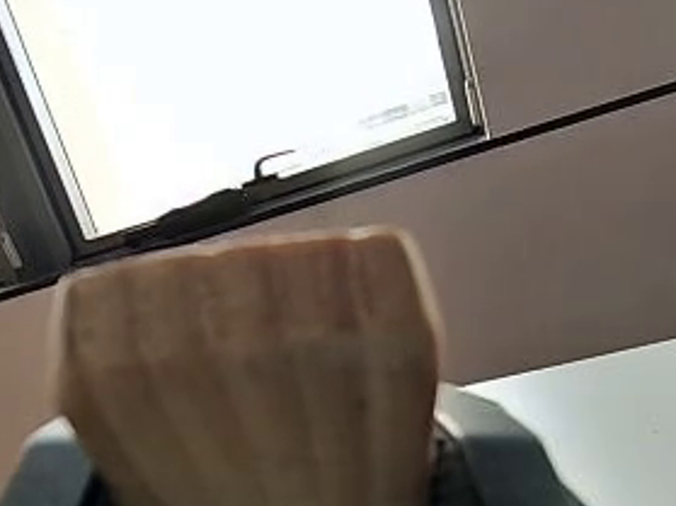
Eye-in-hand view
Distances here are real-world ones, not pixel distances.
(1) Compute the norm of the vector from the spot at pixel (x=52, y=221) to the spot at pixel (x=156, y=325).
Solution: about 169.7 cm
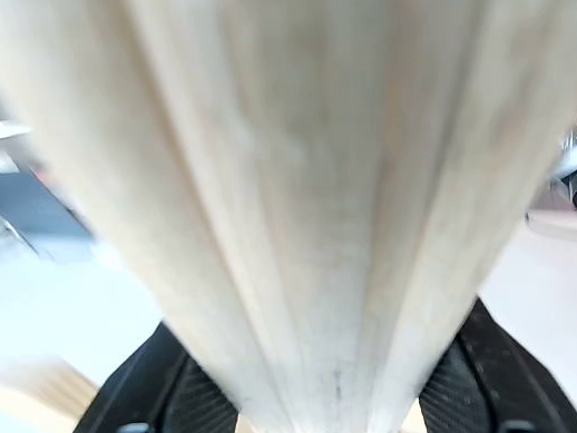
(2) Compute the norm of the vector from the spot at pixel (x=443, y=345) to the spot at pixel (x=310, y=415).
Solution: about 3.1 cm
